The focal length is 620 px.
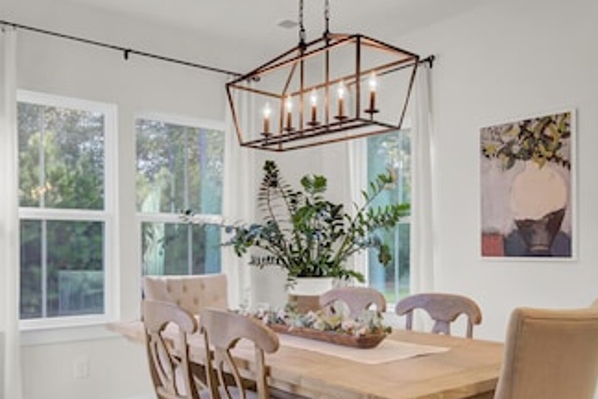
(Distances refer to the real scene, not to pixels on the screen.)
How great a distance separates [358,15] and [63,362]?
316 cm

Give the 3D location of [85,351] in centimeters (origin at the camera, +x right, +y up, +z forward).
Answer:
(-146, -107, 443)

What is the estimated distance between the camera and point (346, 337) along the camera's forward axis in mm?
2567

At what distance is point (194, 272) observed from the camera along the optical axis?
16.5 feet

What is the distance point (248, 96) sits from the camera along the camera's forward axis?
17.3 feet

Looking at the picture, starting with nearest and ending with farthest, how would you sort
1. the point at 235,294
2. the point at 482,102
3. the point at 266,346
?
the point at 266,346 → the point at 482,102 → the point at 235,294

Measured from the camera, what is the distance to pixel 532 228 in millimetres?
3746

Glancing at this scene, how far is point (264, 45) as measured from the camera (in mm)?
5273

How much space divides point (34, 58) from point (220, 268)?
1.97 metres

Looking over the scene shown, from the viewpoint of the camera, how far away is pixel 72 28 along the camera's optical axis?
4539 mm

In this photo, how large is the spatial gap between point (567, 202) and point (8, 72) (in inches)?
139

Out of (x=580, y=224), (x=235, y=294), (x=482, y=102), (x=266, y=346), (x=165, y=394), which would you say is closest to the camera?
(x=266, y=346)

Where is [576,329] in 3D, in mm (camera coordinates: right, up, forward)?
(772, -360, 1622)

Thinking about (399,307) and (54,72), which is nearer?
(399,307)

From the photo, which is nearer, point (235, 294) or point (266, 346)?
point (266, 346)

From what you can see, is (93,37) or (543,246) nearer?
(543,246)

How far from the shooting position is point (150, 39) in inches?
192

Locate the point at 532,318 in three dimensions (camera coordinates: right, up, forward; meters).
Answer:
(0.63, -0.32, 1.60)

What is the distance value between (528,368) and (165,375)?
5.85 ft

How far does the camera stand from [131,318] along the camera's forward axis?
465cm

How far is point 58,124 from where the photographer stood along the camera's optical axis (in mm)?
4533

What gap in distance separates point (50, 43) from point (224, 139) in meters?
1.39

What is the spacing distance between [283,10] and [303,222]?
1487mm
